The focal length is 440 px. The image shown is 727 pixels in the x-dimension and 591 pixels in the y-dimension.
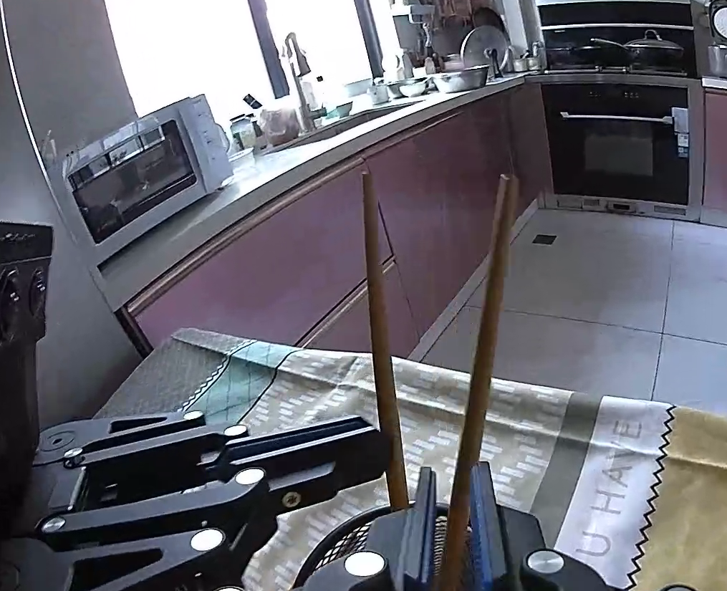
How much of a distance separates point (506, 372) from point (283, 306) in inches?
30.77

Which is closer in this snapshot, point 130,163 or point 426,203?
point 130,163

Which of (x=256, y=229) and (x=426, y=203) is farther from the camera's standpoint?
(x=426, y=203)

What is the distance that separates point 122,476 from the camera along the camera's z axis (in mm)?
127

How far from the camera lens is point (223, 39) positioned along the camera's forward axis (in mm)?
1473

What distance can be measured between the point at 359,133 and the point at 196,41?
860 mm

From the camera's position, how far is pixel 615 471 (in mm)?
219

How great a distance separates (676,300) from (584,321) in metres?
0.408

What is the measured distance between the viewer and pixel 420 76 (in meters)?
2.057

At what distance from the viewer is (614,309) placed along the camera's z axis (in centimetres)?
144.5

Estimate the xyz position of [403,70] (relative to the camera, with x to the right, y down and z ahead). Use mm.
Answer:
(153, -1174, 2067)

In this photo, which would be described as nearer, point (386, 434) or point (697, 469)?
point (386, 434)

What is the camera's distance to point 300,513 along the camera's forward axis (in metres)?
0.275

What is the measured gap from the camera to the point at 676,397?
1.025 metres

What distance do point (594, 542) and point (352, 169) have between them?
1.055 m

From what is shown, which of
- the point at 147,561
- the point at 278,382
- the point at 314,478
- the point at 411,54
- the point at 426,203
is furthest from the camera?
the point at 411,54

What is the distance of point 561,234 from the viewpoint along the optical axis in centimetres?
203.8

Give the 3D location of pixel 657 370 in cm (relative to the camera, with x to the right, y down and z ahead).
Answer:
(91.3, 20.7, 113.7)

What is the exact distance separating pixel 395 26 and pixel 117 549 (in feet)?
8.052

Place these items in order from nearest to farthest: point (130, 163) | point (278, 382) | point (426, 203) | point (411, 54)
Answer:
point (278, 382) → point (130, 163) → point (426, 203) → point (411, 54)

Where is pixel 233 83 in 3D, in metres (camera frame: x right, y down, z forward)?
(-0.540, -0.848, 1.554)

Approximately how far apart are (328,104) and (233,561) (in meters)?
1.793

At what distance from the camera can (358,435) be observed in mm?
131
